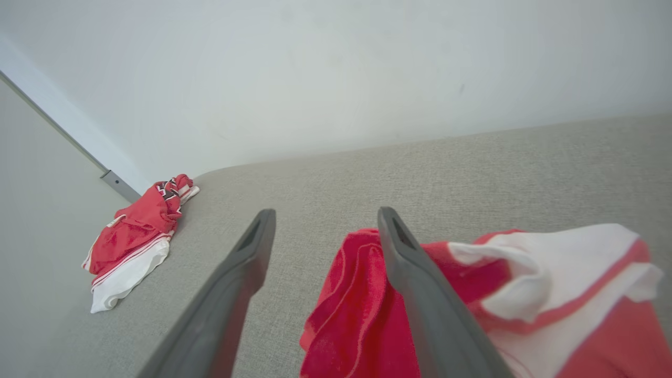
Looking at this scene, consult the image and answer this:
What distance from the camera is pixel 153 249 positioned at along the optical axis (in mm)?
370

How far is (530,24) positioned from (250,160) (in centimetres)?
62.6

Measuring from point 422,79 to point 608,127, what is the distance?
250mm

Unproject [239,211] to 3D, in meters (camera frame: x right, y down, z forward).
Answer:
(-0.139, 0.003, 0.361)

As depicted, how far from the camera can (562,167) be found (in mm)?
212

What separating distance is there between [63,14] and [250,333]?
0.899m

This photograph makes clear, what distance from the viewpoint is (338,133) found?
1.757ft

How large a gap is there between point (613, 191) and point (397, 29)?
1.101ft

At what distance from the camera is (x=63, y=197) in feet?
2.628

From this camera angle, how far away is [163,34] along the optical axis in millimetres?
517

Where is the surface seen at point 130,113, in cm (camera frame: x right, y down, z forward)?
(-61.7, -28.8, 74.4)

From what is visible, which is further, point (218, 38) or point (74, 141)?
point (74, 141)

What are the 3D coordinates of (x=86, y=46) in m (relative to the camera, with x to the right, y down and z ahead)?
(-0.643, -0.418, 0.616)

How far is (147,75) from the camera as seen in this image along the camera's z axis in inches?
24.24

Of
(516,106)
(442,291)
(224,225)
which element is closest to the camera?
(442,291)

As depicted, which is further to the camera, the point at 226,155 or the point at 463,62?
the point at 226,155

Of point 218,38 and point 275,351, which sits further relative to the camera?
point 218,38

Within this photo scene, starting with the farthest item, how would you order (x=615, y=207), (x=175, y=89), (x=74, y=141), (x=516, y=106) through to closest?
(x=74, y=141) > (x=175, y=89) > (x=516, y=106) > (x=615, y=207)

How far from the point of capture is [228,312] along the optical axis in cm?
6.7

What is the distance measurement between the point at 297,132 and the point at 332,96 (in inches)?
4.99

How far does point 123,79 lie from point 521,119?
36.11 inches

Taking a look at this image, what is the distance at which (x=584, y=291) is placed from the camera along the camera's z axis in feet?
0.497

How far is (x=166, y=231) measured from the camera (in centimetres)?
37.4
